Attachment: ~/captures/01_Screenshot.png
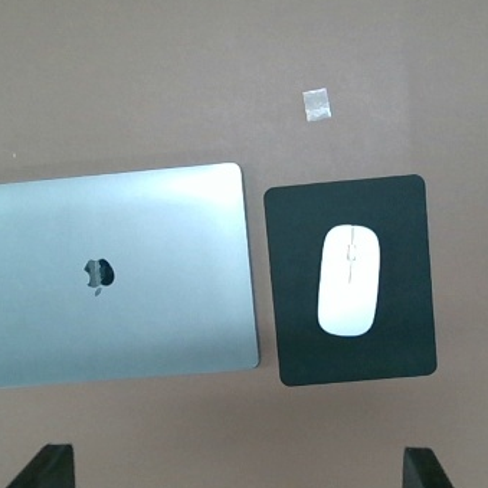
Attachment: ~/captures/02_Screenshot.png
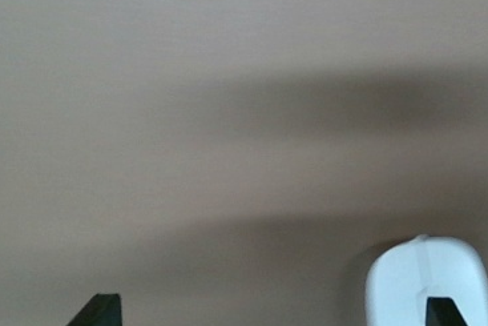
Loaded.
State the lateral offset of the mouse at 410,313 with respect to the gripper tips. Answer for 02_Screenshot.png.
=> It comes to 61 millimeters right.
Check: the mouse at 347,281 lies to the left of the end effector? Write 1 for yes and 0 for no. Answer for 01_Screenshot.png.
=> 0
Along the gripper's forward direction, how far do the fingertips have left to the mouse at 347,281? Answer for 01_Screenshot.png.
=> 389 millimeters or so.
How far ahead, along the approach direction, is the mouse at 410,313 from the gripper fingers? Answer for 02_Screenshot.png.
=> Around 84 millimeters forward.
